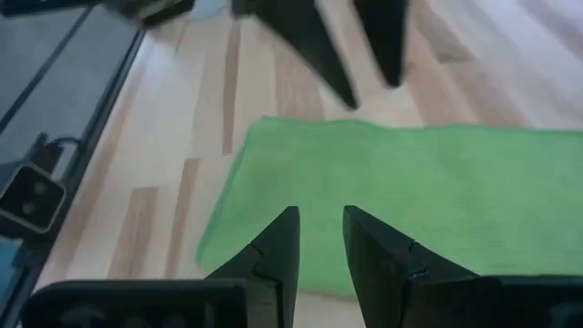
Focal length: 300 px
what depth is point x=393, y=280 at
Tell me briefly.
The depth of point x=393, y=280 is 65 mm.
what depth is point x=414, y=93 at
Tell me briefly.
The depth of point x=414, y=93 is 295 mm.
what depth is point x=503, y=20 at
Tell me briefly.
The depth of point x=503, y=20 is 355 mm.
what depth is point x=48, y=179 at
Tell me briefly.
The depth of point x=48, y=179 is 236 mm.
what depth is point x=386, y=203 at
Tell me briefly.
The depth of point x=386, y=203 is 224 mm.
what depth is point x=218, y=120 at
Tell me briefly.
The depth of point x=218, y=120 is 303 mm.
